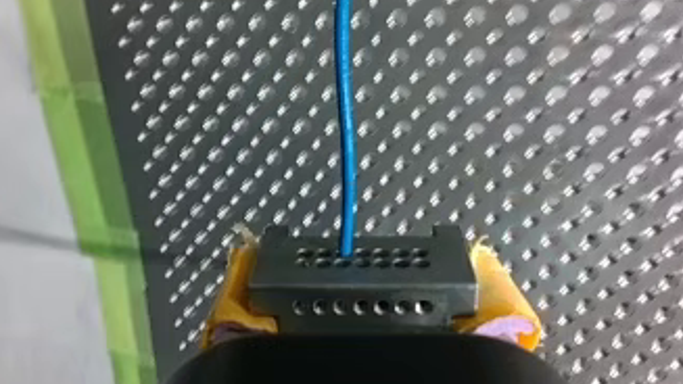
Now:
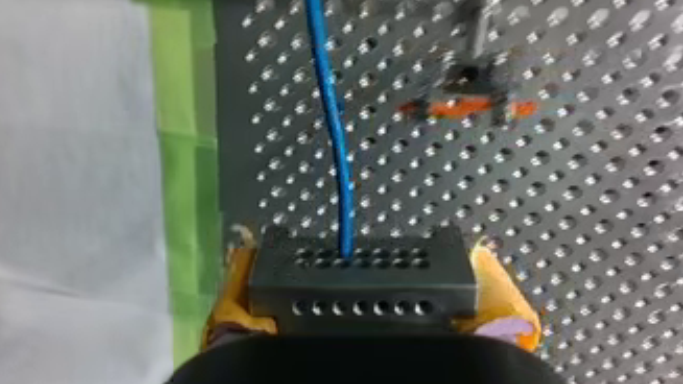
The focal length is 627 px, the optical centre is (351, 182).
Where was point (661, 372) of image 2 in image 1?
out of view
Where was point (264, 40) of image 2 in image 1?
[181, 289]
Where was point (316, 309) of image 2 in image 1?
moved
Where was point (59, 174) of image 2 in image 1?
[38, 374]
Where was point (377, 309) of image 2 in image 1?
moved
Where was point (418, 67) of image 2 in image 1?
hidden
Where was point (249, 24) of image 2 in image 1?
[168, 277]
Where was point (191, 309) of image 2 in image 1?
out of view
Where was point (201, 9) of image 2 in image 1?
[131, 265]
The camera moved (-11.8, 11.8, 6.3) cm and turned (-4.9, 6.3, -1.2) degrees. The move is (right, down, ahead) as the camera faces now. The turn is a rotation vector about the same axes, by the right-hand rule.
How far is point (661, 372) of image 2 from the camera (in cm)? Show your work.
In image 1: out of view, so can't triangulate
Estimated depth ≈ 40.6 cm
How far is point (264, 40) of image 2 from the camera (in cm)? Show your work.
In image 1: (181, 289)
Lens distortion: small
Without the rotation = (181, 289) rotated by (4.9, -6.3, 1.2) degrees = (105, 233)
Disparity in y = 233 - 40 = 193 px
Pixels from centre = 233 - 182 = 51 px
Depth = (focal length · move down - pixels from centre · move ahead) / disparity = (627 · 11.8 - 51 · 6.3) / 193 = (7398.6 - 321.3) / 193 = 7077.3 / 193 = 36.7 cm
